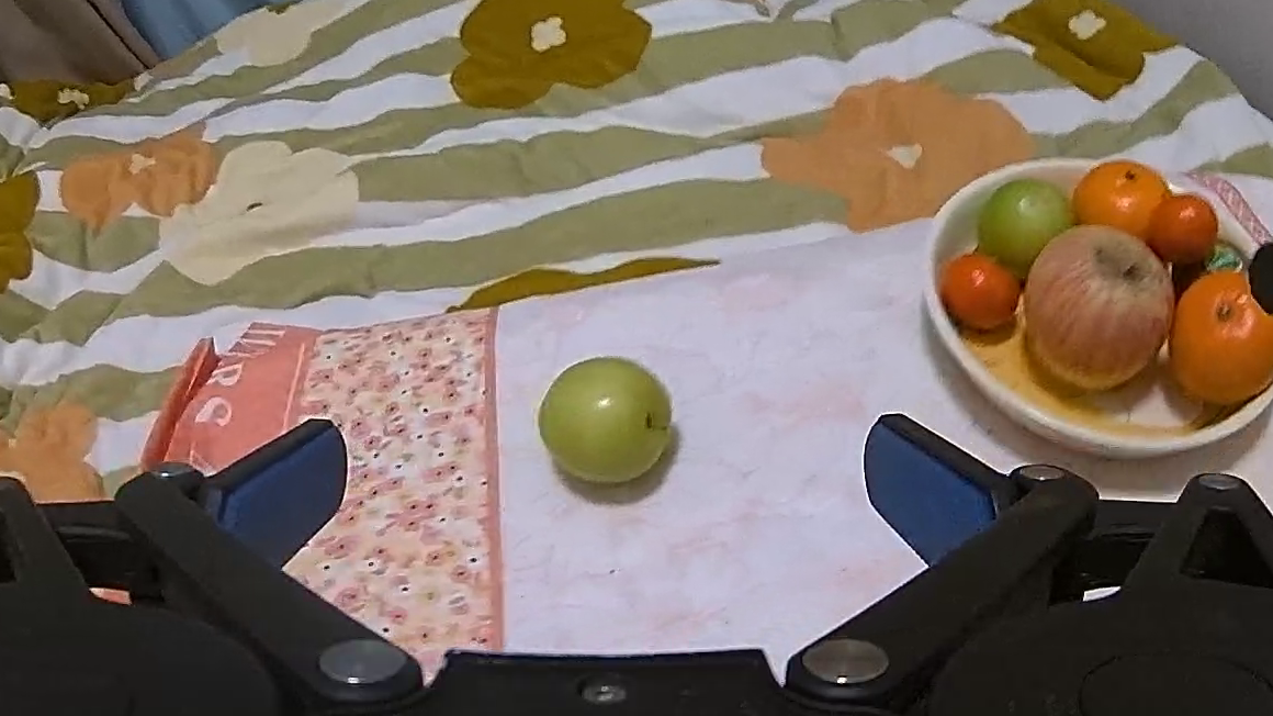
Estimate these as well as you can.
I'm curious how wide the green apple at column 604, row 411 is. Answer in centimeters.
5.6cm
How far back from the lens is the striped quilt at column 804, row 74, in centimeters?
89.8cm
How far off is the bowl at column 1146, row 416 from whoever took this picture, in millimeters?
314mm
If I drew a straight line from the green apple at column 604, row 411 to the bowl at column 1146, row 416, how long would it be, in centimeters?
25.2cm
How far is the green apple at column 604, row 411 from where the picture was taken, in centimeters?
33.2cm
